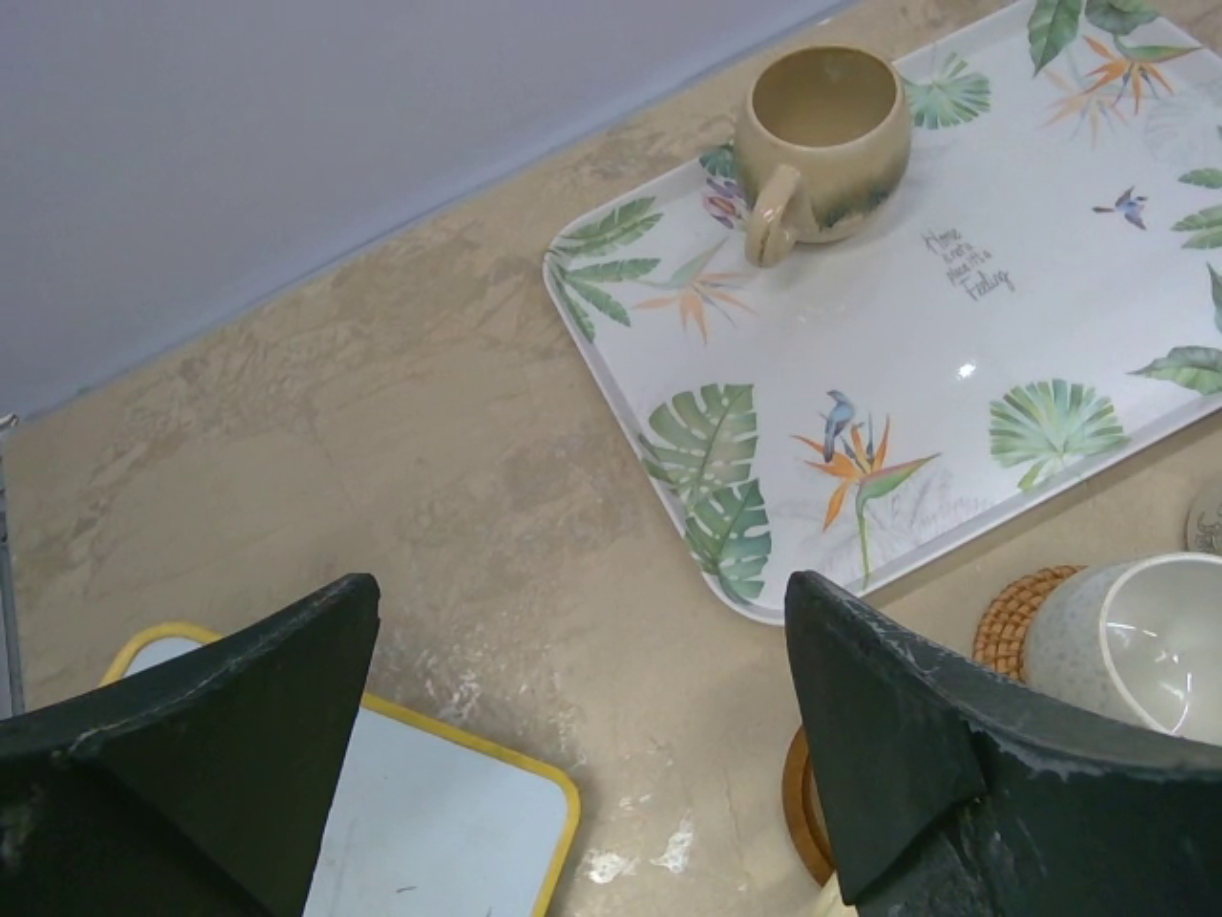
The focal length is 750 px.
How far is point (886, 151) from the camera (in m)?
0.402
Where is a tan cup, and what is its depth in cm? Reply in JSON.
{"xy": [825, 123], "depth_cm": 45.5}
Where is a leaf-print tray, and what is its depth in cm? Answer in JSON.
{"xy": [837, 411], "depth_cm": 42.9}
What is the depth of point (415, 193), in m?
0.560
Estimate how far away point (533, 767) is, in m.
0.348
